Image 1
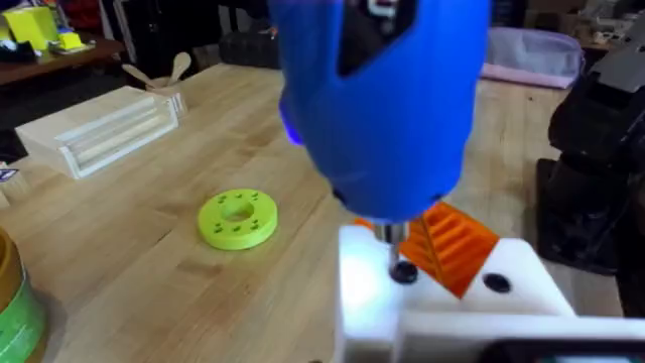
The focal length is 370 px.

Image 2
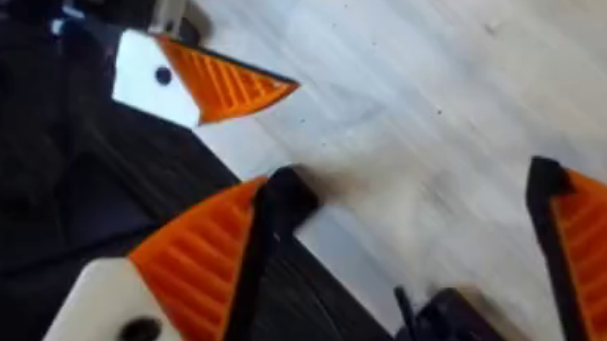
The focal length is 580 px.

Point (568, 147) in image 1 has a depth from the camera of 36.7 cm.
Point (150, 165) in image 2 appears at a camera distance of 153.6 cm.
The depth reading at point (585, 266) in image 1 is 36.9 cm.
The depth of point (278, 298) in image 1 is 34.4 cm.
